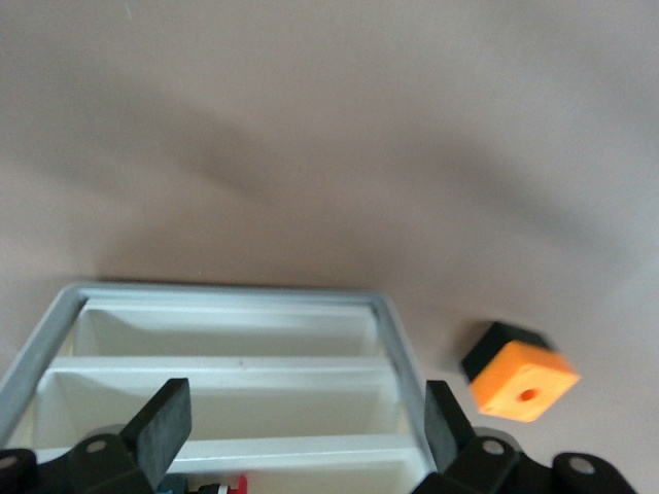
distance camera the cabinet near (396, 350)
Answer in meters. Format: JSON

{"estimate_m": 0.333}

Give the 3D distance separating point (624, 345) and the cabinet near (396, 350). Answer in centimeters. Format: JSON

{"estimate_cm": 33.7}

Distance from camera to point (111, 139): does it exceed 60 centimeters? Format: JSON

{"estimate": false}

